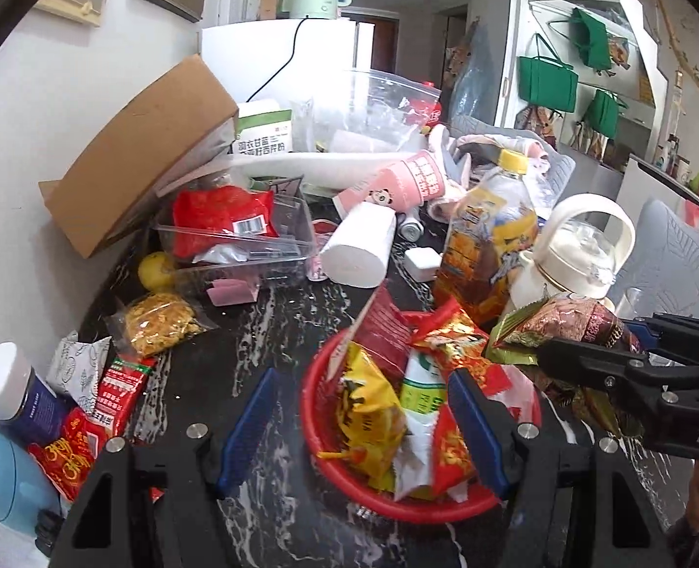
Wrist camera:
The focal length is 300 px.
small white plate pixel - Can't see any small white plate.
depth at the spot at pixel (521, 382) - 190 mm.
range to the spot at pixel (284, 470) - 198 mm.
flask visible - Yes.
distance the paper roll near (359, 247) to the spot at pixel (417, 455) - 242 mm.
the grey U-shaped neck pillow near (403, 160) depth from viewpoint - Not in view.
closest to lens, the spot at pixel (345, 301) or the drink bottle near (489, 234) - The drink bottle near (489, 234).
